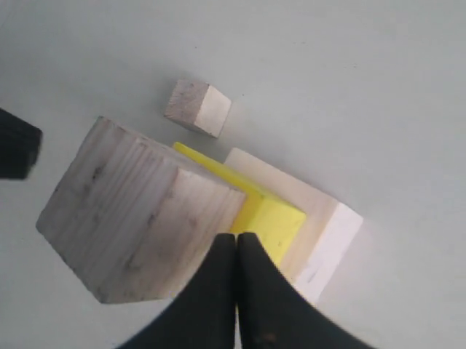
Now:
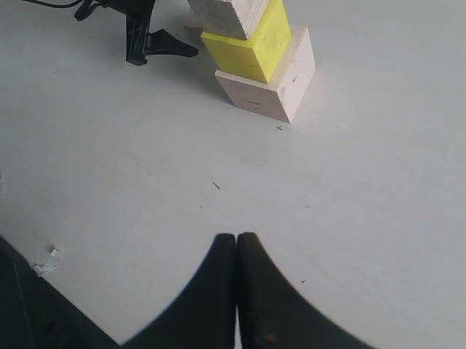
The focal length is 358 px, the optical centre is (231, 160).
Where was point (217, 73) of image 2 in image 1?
hidden
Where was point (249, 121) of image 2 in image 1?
hidden
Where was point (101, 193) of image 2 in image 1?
[58, 335]
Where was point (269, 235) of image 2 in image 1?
out of view
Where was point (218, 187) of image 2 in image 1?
out of view
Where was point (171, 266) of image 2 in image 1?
out of view
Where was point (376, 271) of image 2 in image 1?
out of view
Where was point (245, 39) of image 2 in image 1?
hidden
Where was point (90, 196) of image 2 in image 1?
[46, 335]
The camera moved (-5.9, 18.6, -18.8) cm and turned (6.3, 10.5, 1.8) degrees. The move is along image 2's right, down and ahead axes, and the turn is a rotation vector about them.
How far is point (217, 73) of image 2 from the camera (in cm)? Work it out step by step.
Match in image 1: hidden, so can't triangulate
Estimated depth ≈ 40.5 cm
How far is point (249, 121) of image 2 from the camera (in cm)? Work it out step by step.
Match in image 1: hidden, so can't triangulate
Estimated depth ≈ 46.4 cm
